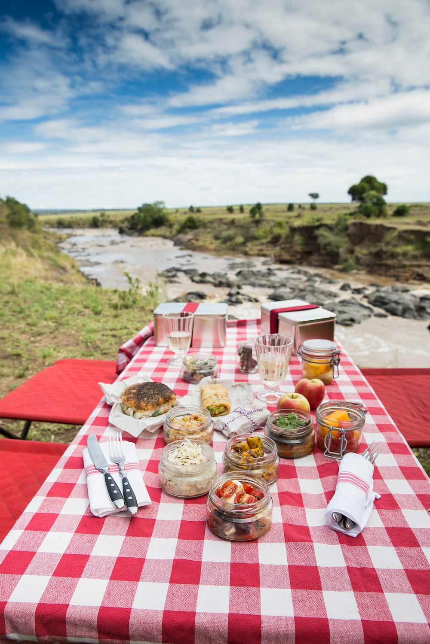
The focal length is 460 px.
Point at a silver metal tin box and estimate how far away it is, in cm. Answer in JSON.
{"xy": [299, 322], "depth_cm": 131.5}
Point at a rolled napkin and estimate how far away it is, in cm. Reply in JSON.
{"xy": [352, 493], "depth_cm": 70.0}
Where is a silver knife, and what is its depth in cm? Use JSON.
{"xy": [104, 469], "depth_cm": 79.6}
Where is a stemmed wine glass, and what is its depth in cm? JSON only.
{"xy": [272, 364], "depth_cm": 101.5}
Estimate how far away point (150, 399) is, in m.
0.988
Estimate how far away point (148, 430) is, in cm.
93.7
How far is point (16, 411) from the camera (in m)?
1.346
